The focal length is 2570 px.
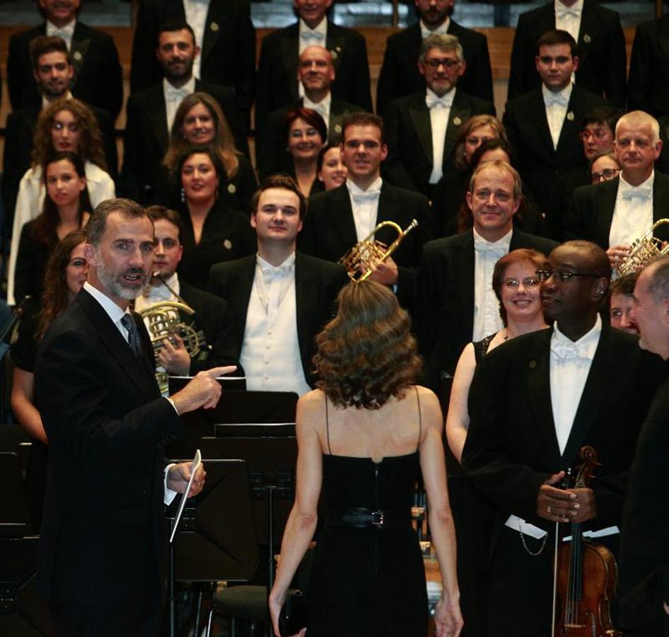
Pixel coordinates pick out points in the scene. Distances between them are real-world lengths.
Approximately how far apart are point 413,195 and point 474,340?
1818 mm

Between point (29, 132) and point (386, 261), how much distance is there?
4.09 m

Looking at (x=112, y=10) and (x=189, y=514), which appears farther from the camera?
(x=112, y=10)

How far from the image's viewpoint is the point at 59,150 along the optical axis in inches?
571

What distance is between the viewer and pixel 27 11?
69.9 feet

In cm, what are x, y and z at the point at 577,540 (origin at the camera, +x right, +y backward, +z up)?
(76, -804, -69)

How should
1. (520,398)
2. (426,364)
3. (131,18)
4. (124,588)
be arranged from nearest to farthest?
1. (124,588)
2. (520,398)
3. (426,364)
4. (131,18)

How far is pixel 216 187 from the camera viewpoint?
13836mm

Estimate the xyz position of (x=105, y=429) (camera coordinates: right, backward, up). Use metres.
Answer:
(-0.63, -7.04, -0.30)

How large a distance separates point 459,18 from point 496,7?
33cm

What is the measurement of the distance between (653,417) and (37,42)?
31.4 feet

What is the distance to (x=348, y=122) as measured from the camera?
13.6 m

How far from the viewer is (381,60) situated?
1994 cm

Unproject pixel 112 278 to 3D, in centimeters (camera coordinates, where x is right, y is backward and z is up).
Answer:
(-64, -744, 12)

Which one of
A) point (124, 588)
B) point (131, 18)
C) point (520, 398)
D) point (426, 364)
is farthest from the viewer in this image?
point (131, 18)

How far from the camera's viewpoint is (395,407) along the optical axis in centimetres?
765

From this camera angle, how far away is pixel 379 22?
21281 mm

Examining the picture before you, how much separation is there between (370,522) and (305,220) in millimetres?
5824

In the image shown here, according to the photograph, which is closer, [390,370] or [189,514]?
[390,370]

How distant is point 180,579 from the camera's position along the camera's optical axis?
9.28m

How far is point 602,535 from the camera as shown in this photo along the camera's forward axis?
8437mm

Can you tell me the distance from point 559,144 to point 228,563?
6.78m

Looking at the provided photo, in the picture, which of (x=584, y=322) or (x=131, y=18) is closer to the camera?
(x=584, y=322)
